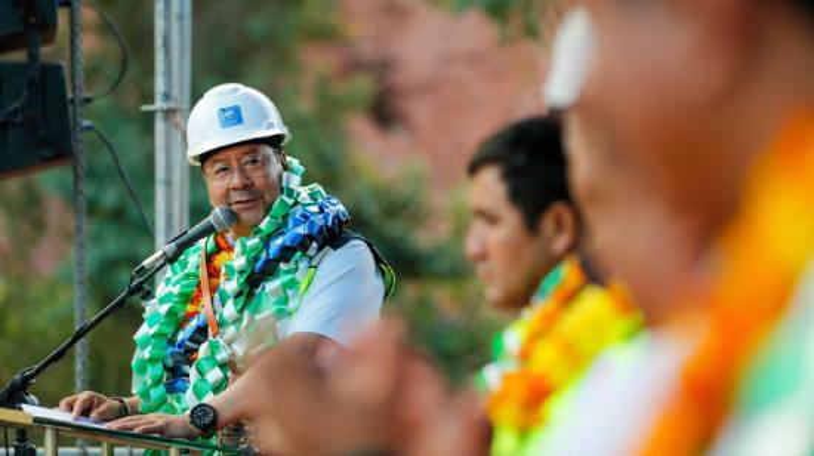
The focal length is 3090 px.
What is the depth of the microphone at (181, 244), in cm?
794.7
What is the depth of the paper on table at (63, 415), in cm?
721.9
